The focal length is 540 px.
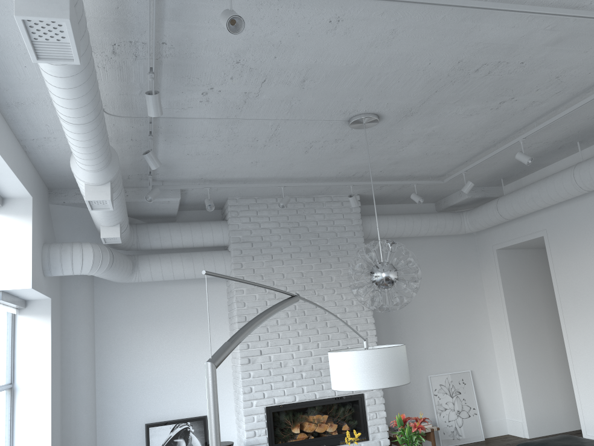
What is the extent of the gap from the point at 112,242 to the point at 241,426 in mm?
2485

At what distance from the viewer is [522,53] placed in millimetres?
3492

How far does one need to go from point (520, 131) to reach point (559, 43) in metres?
1.67

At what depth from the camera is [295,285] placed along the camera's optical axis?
6267mm

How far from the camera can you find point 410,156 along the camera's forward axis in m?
5.44

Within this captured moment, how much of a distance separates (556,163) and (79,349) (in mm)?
5753

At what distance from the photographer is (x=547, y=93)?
4.18 m

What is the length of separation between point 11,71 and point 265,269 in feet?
12.0

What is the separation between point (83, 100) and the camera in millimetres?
2522

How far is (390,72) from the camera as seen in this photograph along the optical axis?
11.7ft

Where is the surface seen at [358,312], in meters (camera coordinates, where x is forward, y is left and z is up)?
(6.39, -0.74, -1.07)

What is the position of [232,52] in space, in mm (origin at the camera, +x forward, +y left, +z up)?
(3143, 378, 999)

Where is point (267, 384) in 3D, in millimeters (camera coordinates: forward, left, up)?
(5941, 324, -1781)

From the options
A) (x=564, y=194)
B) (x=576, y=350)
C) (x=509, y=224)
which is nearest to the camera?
(x=564, y=194)

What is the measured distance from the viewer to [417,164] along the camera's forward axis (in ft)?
18.7

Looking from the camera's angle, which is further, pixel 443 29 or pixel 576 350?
pixel 576 350

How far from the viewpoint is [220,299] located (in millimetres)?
6586

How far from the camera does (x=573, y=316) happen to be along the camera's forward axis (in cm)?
602

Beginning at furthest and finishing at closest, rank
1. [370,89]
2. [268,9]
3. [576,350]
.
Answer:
[576,350] > [370,89] > [268,9]

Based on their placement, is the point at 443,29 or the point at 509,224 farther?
the point at 509,224

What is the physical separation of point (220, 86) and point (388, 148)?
6.93 feet

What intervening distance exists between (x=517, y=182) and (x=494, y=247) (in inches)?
39.3

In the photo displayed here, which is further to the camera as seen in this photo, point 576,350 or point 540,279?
point 540,279
